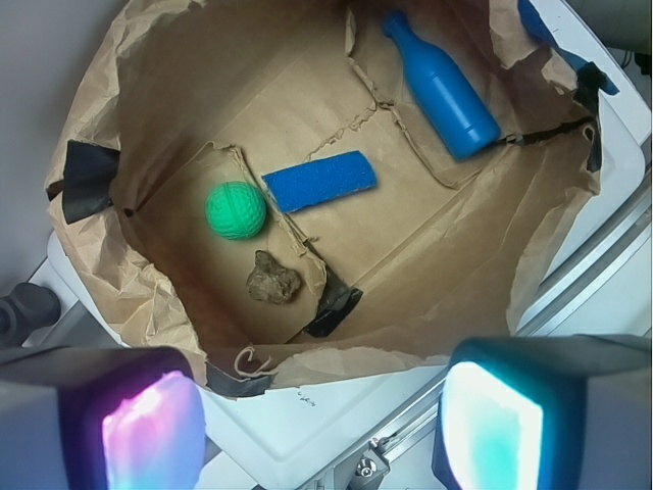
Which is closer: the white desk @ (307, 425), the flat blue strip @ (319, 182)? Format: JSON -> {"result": "flat blue strip"}
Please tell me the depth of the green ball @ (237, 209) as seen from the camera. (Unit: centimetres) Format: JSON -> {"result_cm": 21.3}
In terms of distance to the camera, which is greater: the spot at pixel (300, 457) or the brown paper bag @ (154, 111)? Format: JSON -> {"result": "spot at pixel (300, 457)"}
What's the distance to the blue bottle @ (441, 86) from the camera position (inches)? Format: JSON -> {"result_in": 8.3}
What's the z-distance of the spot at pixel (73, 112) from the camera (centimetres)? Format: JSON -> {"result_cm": 15.6}
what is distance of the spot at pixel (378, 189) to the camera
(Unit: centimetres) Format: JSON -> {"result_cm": 24.4}
